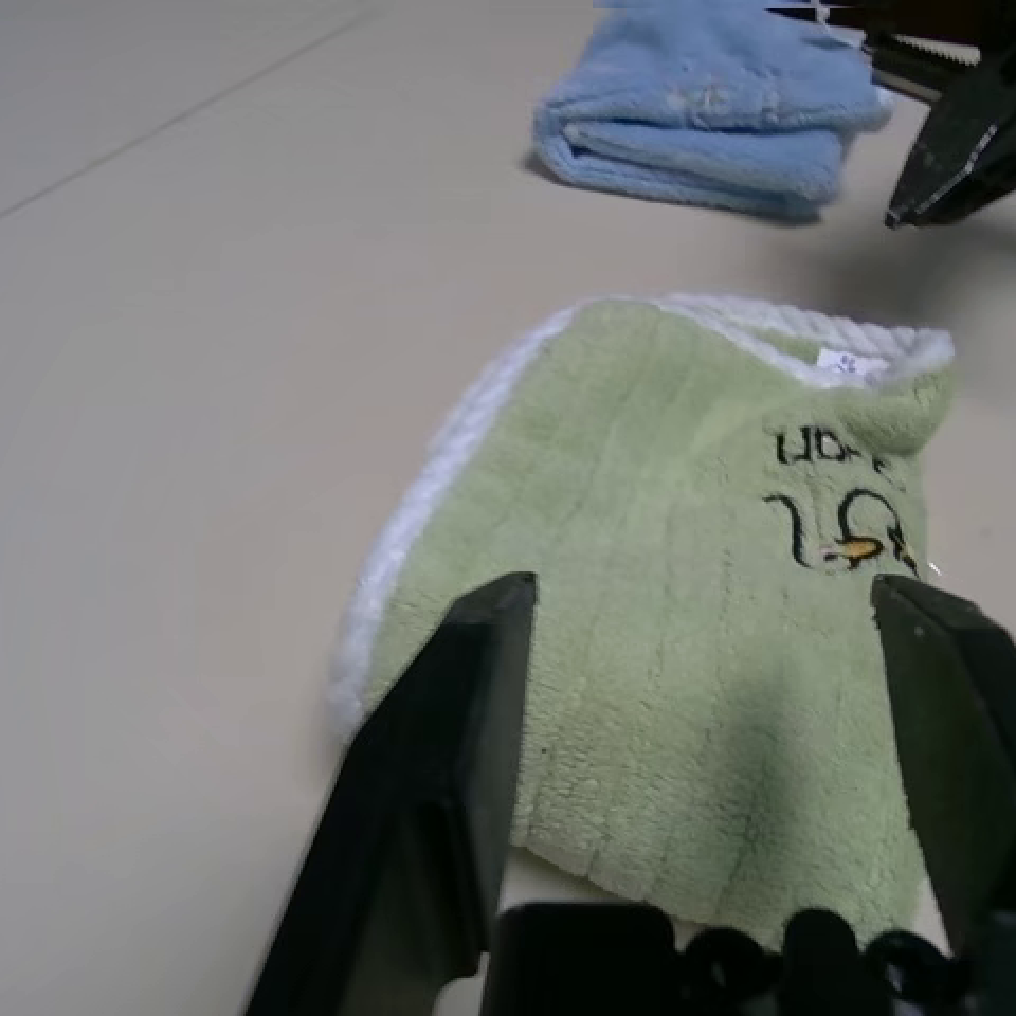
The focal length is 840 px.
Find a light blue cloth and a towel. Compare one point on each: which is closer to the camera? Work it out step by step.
Light blue cloth: pixel (722, 104), depth ≈ 37.6 cm
Towel: pixel (695, 460), depth ≈ 22.4 cm
Comparison: 22.4 < 37.6
Answer: towel
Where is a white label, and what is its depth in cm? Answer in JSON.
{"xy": [841, 360], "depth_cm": 24.8}
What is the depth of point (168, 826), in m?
0.193
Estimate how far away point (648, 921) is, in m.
0.061
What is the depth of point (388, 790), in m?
0.072
